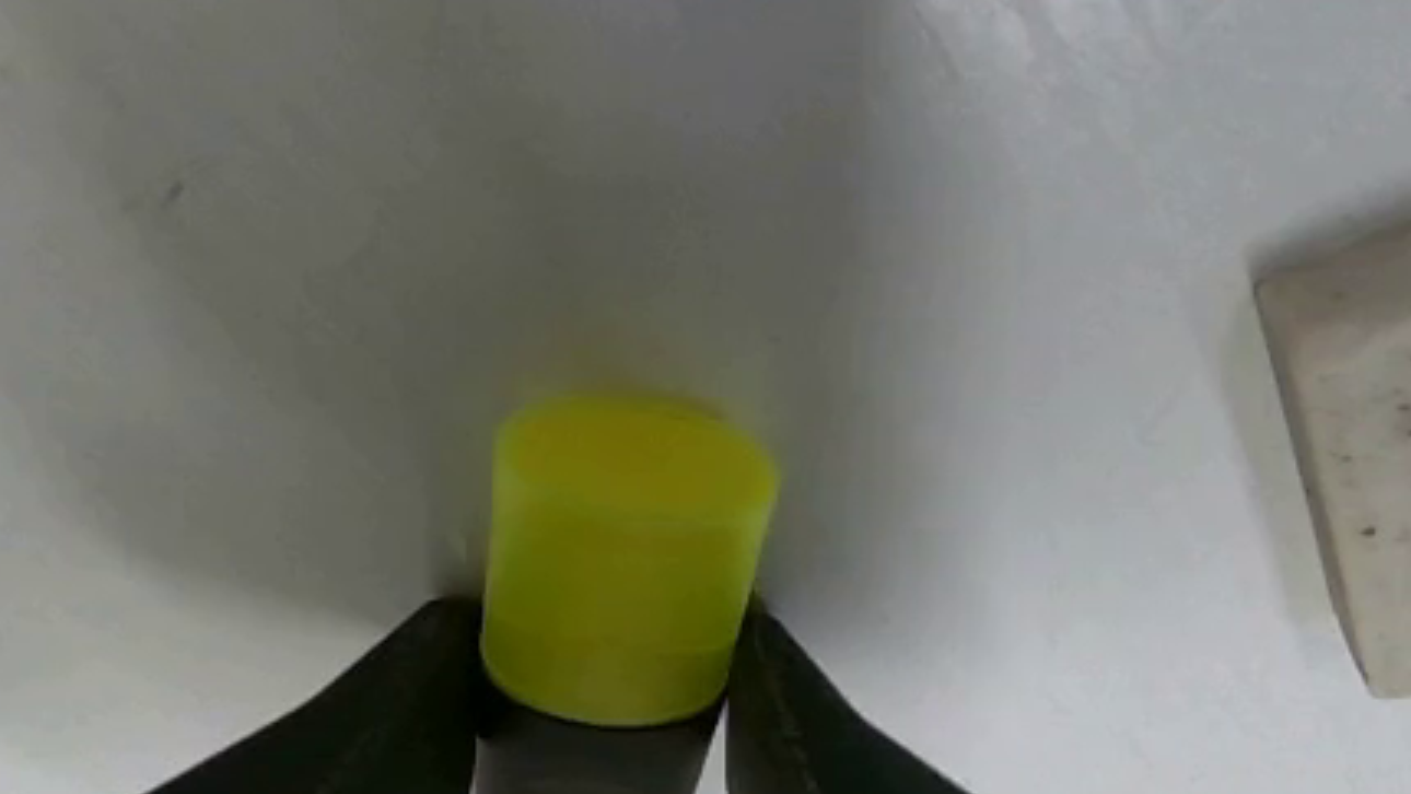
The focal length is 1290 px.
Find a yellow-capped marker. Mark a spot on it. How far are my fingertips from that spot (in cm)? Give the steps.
Where the fingertips would meet: at (597, 632), depth ≈ 14.9 cm
Yellow-capped marker: at (631, 500), depth ≈ 11.5 cm
Ahead = object depth - fingertip depth = 11.5 - 14.9 = -3.4 cm
Right of the fingertips ≈ 0.4 cm
Down from the fingertips ≈ -1.6 cm
Straight-line distance = sqrt(ahead^2 + right^2 + down^2) = sqrt((-3.4)^2 + 0.4^2 + (-1.6)^2) = 3.8 cm
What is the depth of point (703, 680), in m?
0.13
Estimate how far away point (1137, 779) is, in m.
0.17
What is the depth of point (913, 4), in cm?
9.6
